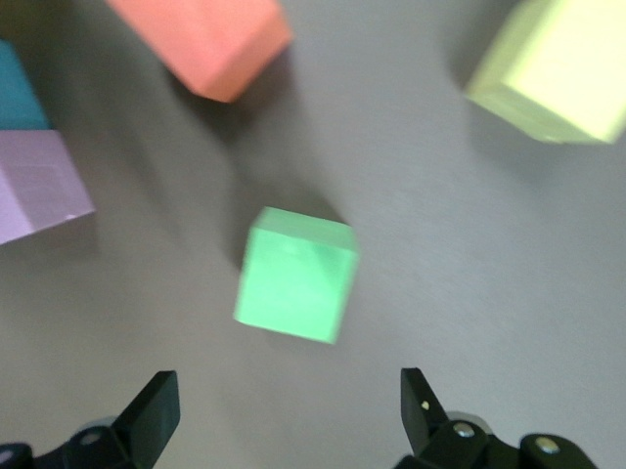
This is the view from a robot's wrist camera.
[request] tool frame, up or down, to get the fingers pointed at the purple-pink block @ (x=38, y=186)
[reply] up
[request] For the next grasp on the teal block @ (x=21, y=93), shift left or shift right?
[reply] left
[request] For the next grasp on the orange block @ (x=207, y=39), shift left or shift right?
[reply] left
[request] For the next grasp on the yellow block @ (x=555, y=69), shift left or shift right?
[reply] right
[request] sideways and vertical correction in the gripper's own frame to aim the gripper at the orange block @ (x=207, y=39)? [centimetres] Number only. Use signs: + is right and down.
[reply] (-4.1, -15.3)
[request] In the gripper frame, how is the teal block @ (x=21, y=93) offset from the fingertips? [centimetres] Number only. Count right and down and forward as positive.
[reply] (-17.5, -14.1, 9.2)
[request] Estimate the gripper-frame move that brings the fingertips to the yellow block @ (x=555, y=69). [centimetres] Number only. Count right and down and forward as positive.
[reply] (12.8, -13.8, 3.3)
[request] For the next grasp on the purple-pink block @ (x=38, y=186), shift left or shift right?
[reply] left
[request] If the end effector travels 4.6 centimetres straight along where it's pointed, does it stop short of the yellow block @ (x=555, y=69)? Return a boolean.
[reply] False
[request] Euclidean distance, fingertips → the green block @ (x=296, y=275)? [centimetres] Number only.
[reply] 6.5
